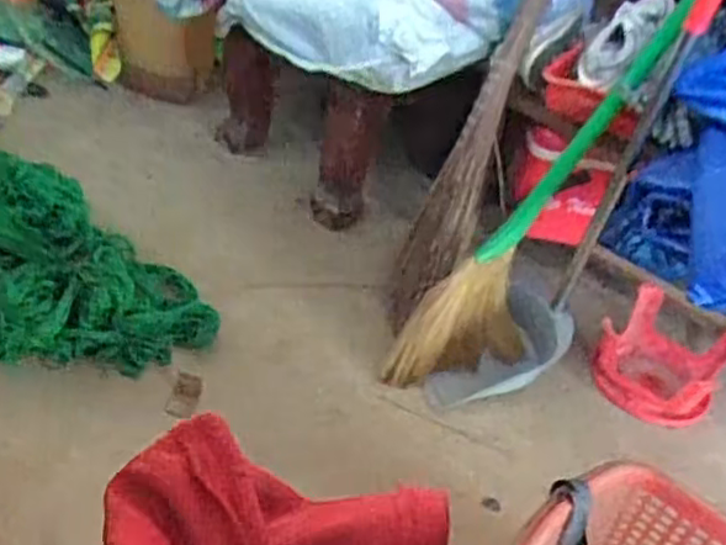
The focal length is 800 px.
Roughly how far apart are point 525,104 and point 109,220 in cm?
95.8

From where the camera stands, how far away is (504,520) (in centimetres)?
129.2

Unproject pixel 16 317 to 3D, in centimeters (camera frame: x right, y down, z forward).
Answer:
(-54.8, 7.1, 122.4)

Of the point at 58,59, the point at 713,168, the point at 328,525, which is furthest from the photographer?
the point at 58,59

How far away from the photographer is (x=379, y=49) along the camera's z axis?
1.452 m

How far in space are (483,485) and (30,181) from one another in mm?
979

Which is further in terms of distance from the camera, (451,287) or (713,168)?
(451,287)

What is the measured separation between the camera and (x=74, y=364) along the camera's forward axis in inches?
51.64

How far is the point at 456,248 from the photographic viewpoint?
154.6 centimetres

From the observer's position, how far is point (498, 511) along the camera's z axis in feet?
4.222

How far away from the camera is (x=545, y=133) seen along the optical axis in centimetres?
157.0

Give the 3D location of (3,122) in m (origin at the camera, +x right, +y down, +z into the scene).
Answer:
(-0.879, -0.365, 1.894)

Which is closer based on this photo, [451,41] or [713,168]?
[713,168]

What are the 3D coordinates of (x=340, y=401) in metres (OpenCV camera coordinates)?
(-0.040, 0.226, 1.396)

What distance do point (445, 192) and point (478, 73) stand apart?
0.329 m

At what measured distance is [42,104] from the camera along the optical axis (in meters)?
2.094

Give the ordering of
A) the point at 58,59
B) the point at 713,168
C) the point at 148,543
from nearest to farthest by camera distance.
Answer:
the point at 148,543
the point at 713,168
the point at 58,59

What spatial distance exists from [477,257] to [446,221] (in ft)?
0.419

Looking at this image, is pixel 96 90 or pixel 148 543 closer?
pixel 148 543

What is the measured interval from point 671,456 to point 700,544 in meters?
0.405

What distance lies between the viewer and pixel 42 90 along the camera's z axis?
81.38 inches

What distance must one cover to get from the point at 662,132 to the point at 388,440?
26.09 inches

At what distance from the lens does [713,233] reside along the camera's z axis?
1062 millimetres
